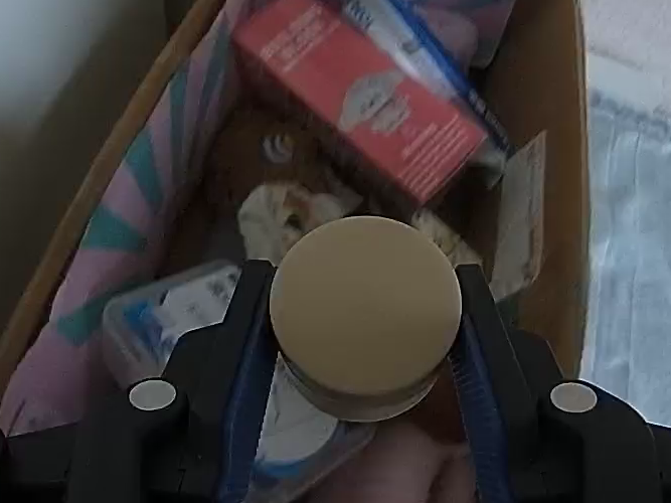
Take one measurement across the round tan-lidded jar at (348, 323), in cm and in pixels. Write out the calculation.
Physical size ≈ 3.2 cm
Edges: (278, 344), (460, 291)
Size in pixels = √((460 - 278)² + (344 - 291)²) = 190 px
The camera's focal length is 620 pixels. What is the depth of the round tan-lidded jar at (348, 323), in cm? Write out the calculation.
Distance from the camera = focal length × physical size / size in pixels = 620 × 3.2 / 190 = 10.4 cm
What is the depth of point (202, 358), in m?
0.088
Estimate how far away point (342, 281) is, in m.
0.104
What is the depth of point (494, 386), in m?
0.082
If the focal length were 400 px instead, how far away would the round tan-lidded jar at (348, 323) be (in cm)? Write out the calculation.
Distance from the camera = focal length × physical size / size in pixels = 400 × 3.2 / 190 = 6.7 cm
